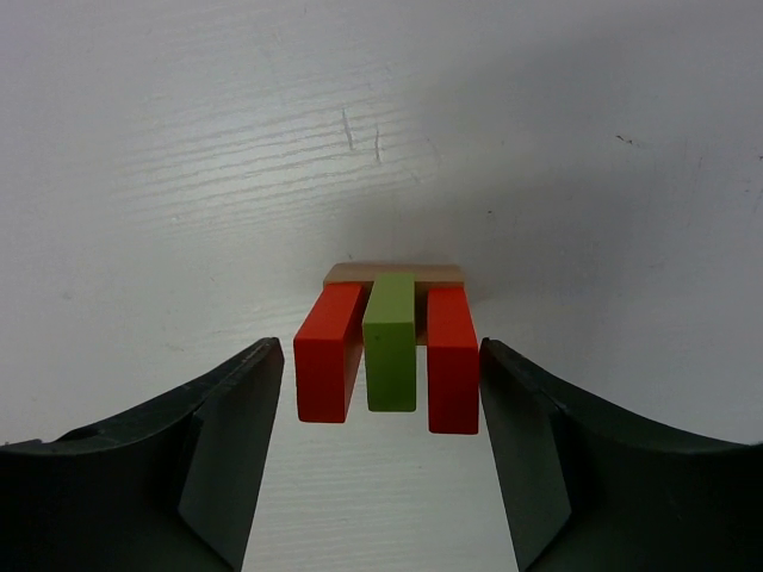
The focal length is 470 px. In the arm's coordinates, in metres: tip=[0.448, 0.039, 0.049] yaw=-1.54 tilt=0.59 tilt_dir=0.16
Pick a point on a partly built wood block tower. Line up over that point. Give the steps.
Partly built wood block tower: at (388, 340)
Going straight down, the gripper lands at: (377, 349)
Offset right in the image ≈ 0.004 m
Offset up in the image ≈ 0.014 m
Image right, in the arm's axes = (cos(yaw), sin(yaw)) = (cos(-1.54), sin(-1.54)) = (0.031, -1.000)
Image up, in the arm's axes = (-sin(yaw), cos(yaw)) = (1.000, 0.031)
Move = offset right × image right + offset up × image up = 0.004 × (0.031, -1.000) + 0.014 × (1.000, 0.031) = (0.014, -0.004) m
New position = tip + move = (0.448, 0.039) + (0.014, -0.004) = (0.462, 0.035) m
Distance to move = √(0.014² + (-0.004)²) = 0.015 m
Lined up already (within 0.02 m)? 0.015 < 0.02, so yes
